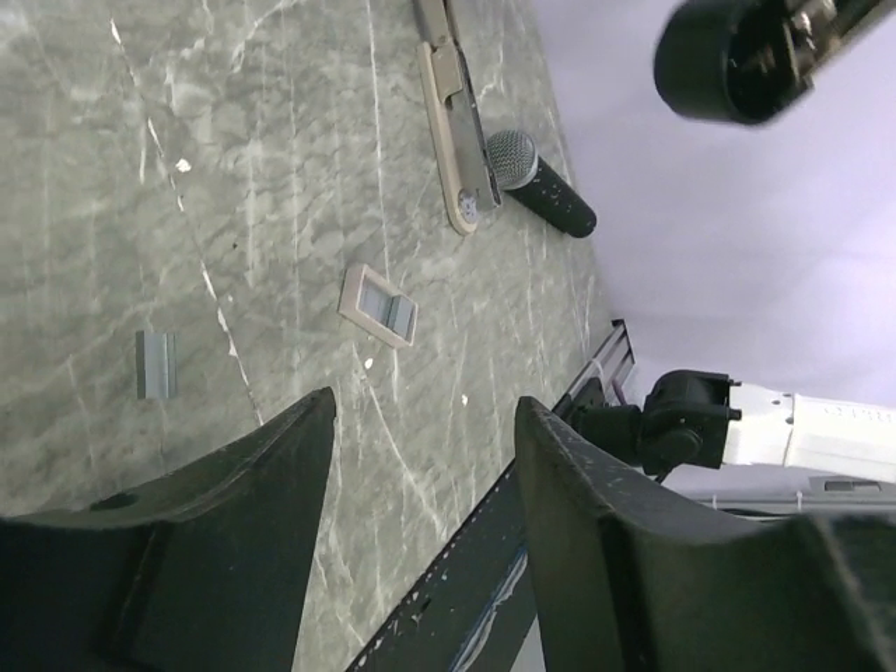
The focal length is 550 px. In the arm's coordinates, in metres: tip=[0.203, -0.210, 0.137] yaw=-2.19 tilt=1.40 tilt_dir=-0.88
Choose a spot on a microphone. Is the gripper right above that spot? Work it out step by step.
Microphone: at (524, 175)
Going straight down, the gripper lands at: (166, 446)
Offset right in the image ~ 0.240 m
Offset up in the image ~ 0.268 m
Image right, in the arm's axes = (cos(yaw), sin(yaw)) = (cos(-2.19), sin(-2.19)) = (-0.580, -0.814)
Image up, in the arm's axes = (-sin(yaw), cos(yaw)) = (0.814, -0.580)
Move = offset right * image right + offset up * image up = 0.240 * (-0.580, -0.814) + 0.268 * (0.814, -0.580) = (0.079, -0.351) m
Goal = tip + move = (0.203, -0.210) + (0.079, -0.351) = (0.282, -0.561) m
Length of the move = sqrt(0.079**2 + (-0.351)**2) = 0.360 m
Lined up (within 0.02 m)? 0.360 >= 0.02, so no
